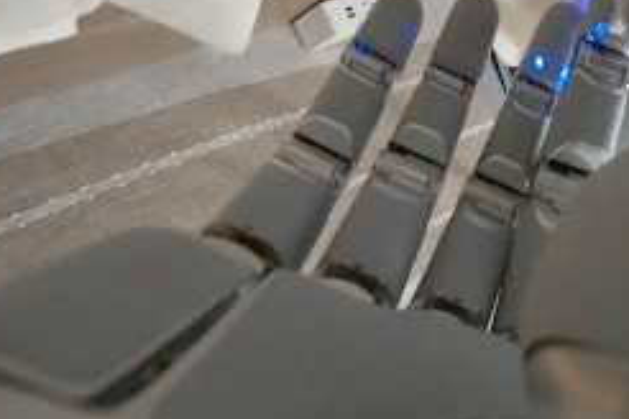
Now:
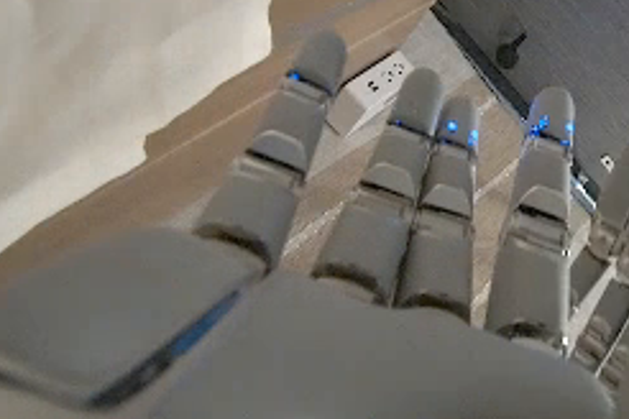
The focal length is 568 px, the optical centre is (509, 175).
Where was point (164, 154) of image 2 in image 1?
[101, 29]
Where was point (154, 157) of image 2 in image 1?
[89, 30]
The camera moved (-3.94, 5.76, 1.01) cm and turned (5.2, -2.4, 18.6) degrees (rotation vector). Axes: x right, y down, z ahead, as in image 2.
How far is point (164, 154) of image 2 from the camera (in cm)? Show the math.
Same point in image 1: (101, 29)
Lens distortion: small, but non-square pixels can throw off triangulation
Depth: about 47.0 cm
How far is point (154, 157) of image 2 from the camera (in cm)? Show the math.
Same point in image 1: (89, 30)
Lens distortion: small, but non-square pixels can throw off triangulation
Depth: about 45.8 cm
